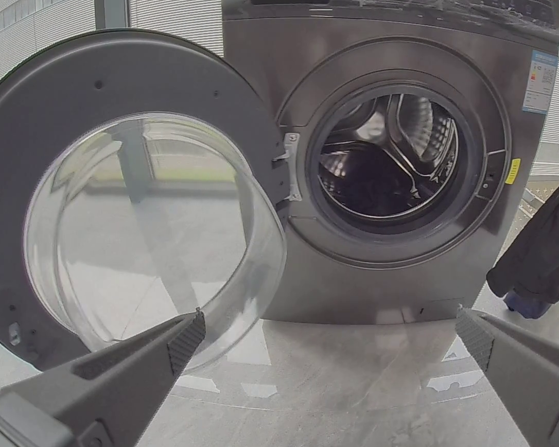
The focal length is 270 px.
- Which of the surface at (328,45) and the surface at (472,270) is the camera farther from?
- The surface at (472,270)
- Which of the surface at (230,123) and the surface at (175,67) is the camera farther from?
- The surface at (230,123)
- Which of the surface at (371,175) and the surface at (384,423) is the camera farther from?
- The surface at (371,175)
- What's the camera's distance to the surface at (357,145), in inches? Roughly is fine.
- ~27 inches
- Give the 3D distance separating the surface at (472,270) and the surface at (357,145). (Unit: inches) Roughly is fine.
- ~17 inches
